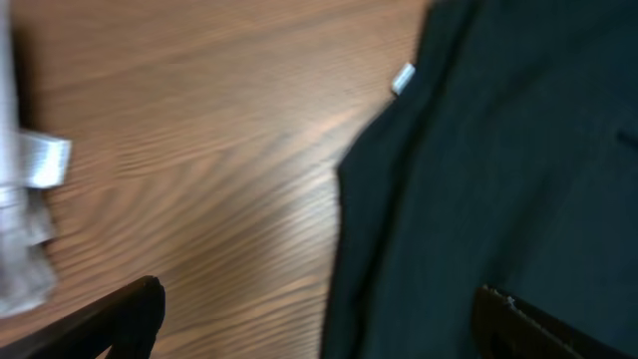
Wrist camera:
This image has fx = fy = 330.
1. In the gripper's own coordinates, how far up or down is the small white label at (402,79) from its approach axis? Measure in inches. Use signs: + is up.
1.1
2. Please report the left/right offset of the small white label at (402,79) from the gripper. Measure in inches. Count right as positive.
2.8
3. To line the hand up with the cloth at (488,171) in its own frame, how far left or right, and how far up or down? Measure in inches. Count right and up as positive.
5.9, -1.8
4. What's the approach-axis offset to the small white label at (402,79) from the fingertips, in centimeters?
22.3
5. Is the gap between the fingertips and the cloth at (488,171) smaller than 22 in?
yep
